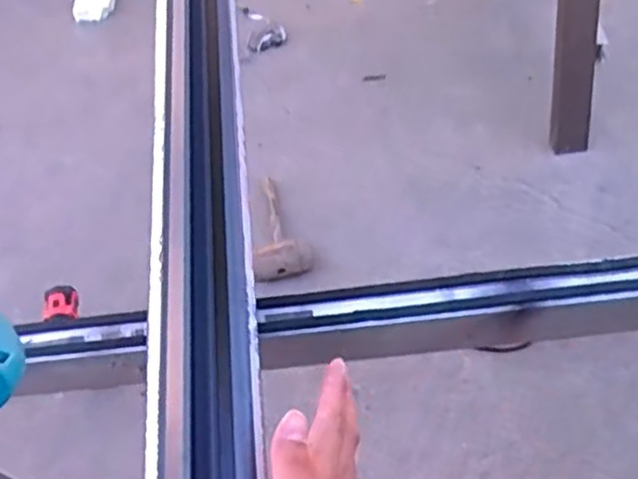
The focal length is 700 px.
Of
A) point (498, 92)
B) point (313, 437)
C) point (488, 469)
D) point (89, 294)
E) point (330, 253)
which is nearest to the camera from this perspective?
point (313, 437)

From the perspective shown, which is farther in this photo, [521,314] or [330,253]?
[330,253]

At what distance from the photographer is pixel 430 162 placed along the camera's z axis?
6.168 ft

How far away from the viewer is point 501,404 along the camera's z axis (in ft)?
4.795

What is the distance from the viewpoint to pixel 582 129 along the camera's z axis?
1831 mm

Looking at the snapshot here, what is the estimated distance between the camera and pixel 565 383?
1.486 m

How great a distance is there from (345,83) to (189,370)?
1.709 meters

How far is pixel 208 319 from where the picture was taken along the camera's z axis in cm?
56.2

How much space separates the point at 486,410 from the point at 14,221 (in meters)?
1.326

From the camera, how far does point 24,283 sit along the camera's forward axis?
71.38 inches

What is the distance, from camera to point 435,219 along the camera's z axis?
1752 millimetres

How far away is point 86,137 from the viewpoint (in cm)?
195.8

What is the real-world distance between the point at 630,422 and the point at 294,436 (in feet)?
4.064

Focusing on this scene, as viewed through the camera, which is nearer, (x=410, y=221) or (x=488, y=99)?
(x=410, y=221)

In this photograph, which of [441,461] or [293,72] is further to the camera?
[293,72]

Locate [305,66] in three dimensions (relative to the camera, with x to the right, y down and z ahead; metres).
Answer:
(-0.043, -0.537, 2.177)

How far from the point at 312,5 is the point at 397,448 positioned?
1.506 meters

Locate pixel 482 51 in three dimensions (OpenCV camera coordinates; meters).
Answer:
(0.493, -0.568, 2.156)

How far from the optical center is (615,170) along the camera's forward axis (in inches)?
73.55

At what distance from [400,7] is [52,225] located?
4.342ft

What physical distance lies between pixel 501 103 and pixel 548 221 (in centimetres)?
45.0

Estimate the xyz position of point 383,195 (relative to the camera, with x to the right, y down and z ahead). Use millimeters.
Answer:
(165, -113, 1817)

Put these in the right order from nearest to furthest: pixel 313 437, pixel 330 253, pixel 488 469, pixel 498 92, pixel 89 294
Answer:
pixel 313 437 → pixel 488 469 → pixel 330 253 → pixel 89 294 → pixel 498 92
